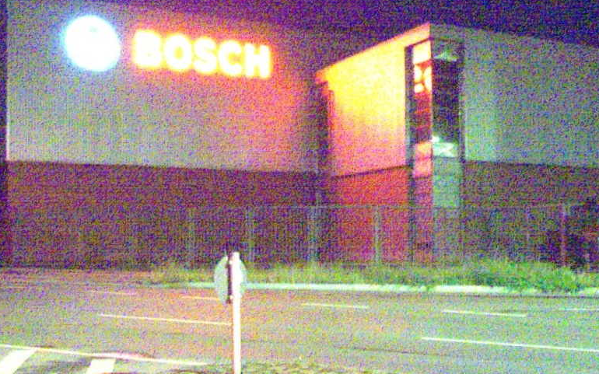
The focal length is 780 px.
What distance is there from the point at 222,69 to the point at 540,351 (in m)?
30.5

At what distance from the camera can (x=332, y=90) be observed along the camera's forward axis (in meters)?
38.1

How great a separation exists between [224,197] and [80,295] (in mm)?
19937

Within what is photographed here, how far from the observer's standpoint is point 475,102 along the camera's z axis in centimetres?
3237

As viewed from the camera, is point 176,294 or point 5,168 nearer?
point 176,294

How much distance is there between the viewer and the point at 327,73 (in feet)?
127

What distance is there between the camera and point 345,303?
15.7 metres

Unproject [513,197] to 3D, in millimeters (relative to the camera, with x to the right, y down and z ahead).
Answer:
(9016, 447, 33038)

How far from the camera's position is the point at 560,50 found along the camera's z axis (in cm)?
3475

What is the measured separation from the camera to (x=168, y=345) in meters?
9.78

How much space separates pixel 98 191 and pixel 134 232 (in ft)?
17.9

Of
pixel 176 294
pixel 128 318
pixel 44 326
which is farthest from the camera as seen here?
pixel 176 294

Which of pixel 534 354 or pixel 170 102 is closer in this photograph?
pixel 534 354

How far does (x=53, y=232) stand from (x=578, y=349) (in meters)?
28.4

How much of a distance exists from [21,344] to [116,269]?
20.4 metres

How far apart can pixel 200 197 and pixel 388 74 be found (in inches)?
416

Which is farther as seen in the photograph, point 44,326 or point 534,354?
point 44,326

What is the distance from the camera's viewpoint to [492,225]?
31.2 m

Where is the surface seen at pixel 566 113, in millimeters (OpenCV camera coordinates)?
(11780, -3100, 34698)

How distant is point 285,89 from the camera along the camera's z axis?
3957 centimetres

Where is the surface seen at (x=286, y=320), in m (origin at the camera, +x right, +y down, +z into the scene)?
(-0.22, 2.13, 12.63)

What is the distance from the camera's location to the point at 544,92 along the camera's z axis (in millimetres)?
34156

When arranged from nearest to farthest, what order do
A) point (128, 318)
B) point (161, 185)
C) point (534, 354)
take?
point (534, 354), point (128, 318), point (161, 185)
